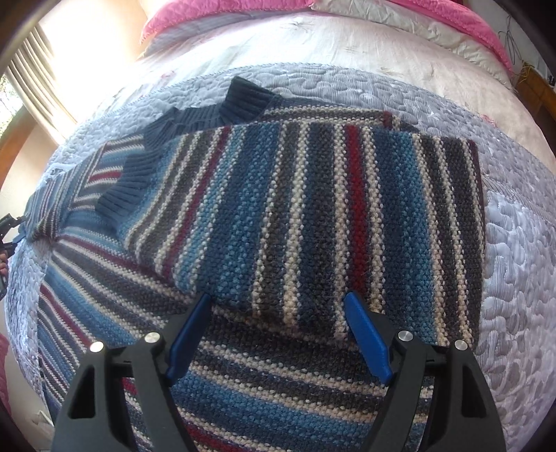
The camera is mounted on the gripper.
Point column 406, row 321 and point column 220, row 151: which one is nearer to the camera? Answer: Point column 406, row 321.
distance from camera to point column 391, row 125? Answer: 14.9 centimetres.
Is the camera more than 64 centimetres away from point column 166, row 96? (Y/N) Answer: N.
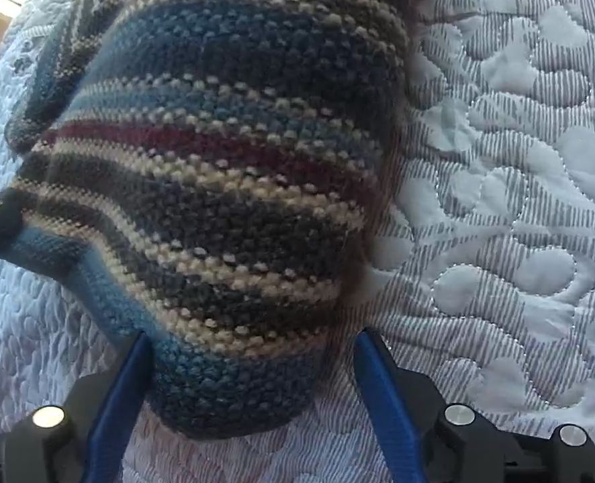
Point column 189, row 172 and point column 53, row 348: which one is nearer to the camera? Answer: Point column 189, row 172.
distance from camera to point column 464, row 143? Answer: 13.9 centimetres.
Is the camera more than 30 centimetres away from point column 306, row 300? (Y/N) Answer: N.
